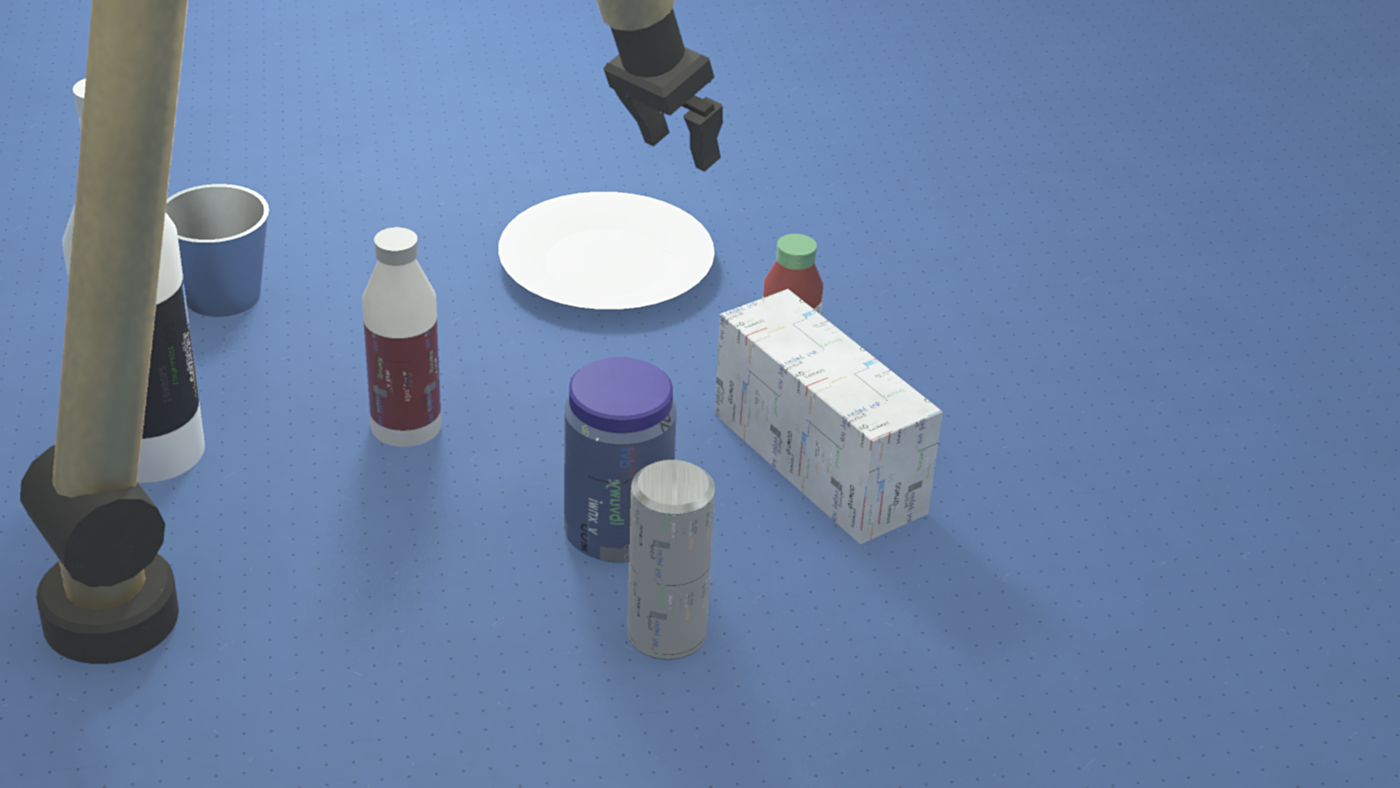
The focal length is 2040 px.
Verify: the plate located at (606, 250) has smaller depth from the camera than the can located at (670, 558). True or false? false
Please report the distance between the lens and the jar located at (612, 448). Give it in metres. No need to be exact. 1.4 metres
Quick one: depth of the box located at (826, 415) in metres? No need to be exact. 1.4 metres
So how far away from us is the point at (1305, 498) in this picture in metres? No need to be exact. 1.5 metres
